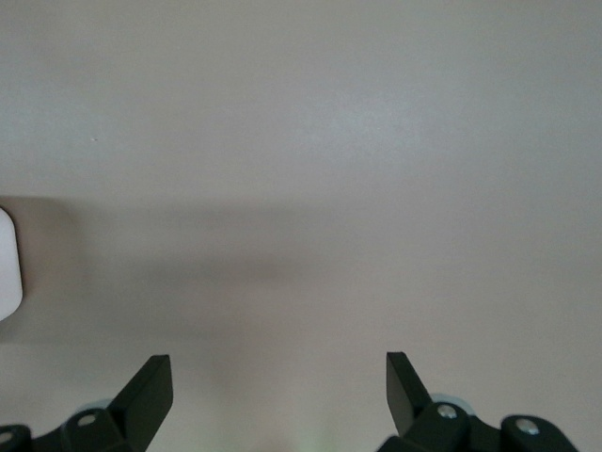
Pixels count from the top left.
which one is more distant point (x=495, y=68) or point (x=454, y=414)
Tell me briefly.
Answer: Of the two, point (x=495, y=68) and point (x=454, y=414), the farther is point (x=495, y=68).
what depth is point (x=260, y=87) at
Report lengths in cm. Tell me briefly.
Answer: The z-distance from the camera to point (x=260, y=87) is 54.6 cm.
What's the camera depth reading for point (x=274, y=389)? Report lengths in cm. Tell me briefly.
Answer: The camera is separated from point (x=274, y=389) by 63.9 cm.
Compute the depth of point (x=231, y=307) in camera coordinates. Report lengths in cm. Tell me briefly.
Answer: Point (x=231, y=307) sits 61.2 cm from the camera.
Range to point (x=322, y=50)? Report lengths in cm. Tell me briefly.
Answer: From the lens, point (x=322, y=50) is about 53.5 cm away.
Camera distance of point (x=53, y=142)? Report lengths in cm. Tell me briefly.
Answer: Point (x=53, y=142) appears at a camera distance of 56.8 cm.
